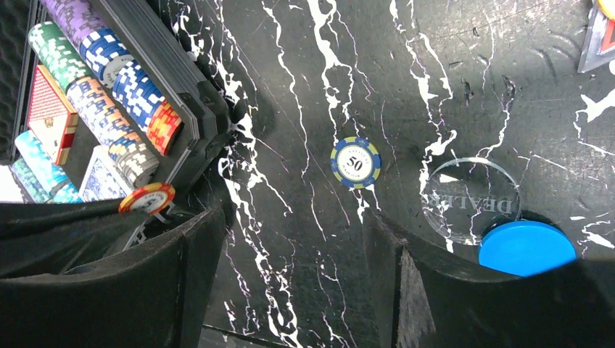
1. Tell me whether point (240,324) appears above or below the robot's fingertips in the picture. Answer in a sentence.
In the picture, point (240,324) is below the robot's fingertips.
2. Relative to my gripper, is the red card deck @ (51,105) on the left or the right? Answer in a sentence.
Aligning the TCP with the red card deck @ (51,105) requires a shift to the left.
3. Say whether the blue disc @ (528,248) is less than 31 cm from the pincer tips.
Yes.
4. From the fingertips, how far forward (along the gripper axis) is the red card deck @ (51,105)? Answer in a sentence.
For the fingertips to be even with the red card deck @ (51,105), the arm must advance 18.4 cm.
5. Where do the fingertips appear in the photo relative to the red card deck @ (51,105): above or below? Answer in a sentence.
In the photo, the fingertips are below the red card deck @ (51,105).
